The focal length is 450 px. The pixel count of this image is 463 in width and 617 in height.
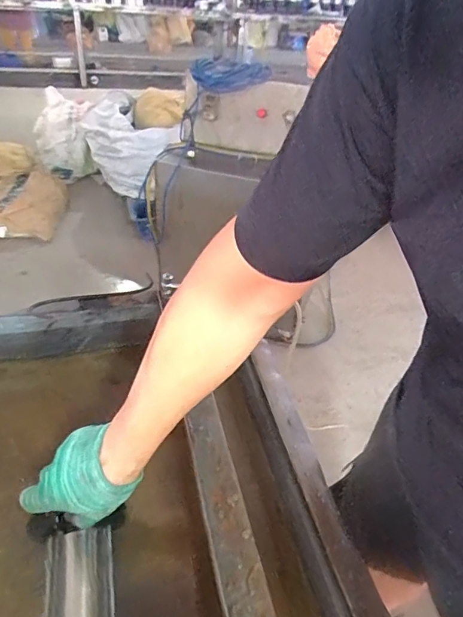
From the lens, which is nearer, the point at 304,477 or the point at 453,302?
the point at 453,302

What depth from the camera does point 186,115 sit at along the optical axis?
1.73 m

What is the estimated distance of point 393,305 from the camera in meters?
2.10

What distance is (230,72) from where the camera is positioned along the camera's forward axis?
5.336 ft

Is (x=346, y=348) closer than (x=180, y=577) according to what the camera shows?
No

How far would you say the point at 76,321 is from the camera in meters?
0.76

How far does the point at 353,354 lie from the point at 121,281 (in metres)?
1.24

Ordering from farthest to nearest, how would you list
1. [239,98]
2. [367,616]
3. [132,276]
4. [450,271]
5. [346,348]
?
[132,276] → [346,348] → [239,98] → [367,616] → [450,271]

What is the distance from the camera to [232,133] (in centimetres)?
173.0

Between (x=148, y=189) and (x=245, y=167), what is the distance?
62.1cm

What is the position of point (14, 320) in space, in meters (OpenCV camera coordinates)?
(-0.353, 0.019, 0.735)

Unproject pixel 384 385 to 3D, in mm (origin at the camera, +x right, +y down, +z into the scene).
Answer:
(628, 318, 1857)

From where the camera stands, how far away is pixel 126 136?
261.5cm

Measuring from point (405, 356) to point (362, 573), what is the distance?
5.309 ft

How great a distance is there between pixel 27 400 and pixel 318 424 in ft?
3.67

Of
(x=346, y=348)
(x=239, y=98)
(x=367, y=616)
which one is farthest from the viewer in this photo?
(x=346, y=348)

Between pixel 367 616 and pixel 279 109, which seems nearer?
pixel 367 616

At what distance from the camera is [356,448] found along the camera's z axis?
63.51 inches

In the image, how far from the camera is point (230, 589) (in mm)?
423

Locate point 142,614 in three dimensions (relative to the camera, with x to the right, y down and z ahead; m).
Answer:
(-0.103, 0.352, 0.520)

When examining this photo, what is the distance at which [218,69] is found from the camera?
1658 mm

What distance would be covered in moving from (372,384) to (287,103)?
3.805ft

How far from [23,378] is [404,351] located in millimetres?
1626
